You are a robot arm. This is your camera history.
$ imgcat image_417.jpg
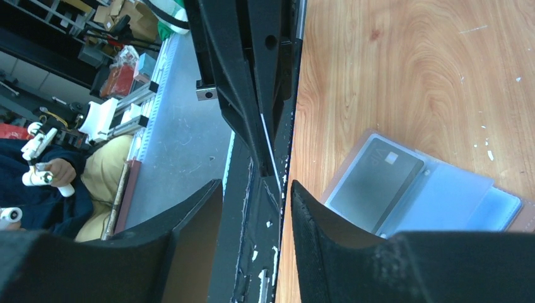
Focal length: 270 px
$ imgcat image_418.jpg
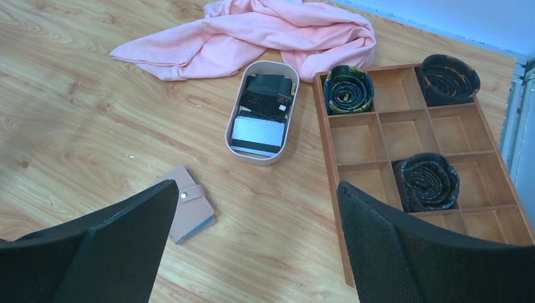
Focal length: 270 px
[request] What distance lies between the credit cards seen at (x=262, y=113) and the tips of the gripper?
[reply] 33.7 centimetres
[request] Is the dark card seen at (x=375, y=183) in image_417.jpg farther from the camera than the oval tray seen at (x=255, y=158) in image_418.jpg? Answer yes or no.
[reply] No
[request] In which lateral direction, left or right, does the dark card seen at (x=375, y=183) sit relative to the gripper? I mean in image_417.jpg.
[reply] Right
